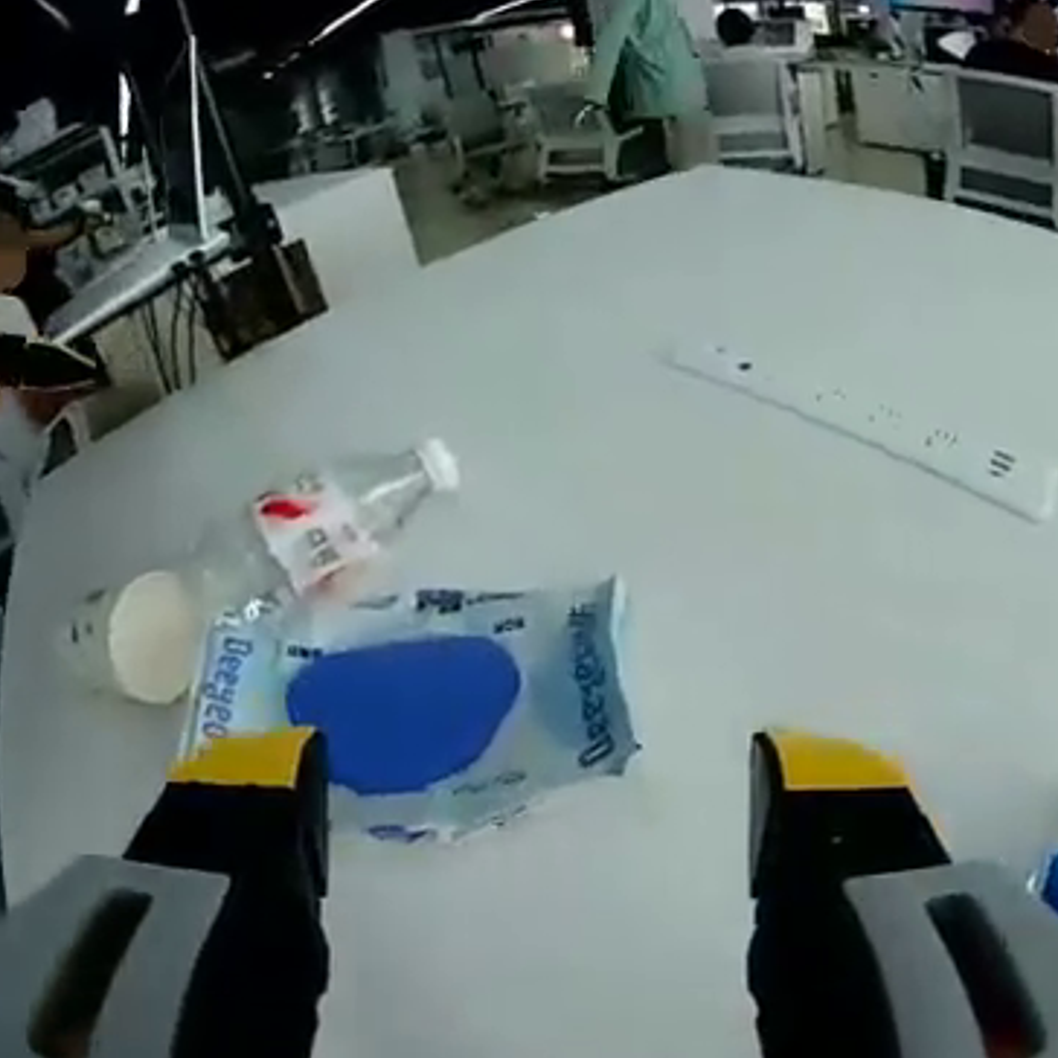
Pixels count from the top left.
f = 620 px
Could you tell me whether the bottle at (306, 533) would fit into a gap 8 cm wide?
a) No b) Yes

b)

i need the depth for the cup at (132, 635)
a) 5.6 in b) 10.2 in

b)

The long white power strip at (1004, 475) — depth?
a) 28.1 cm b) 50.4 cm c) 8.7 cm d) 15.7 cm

a)

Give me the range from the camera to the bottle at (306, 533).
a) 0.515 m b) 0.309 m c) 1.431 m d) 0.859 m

b)

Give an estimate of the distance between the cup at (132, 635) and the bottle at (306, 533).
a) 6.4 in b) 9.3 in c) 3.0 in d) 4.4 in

d)

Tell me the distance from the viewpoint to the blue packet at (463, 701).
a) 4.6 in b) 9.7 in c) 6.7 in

b)

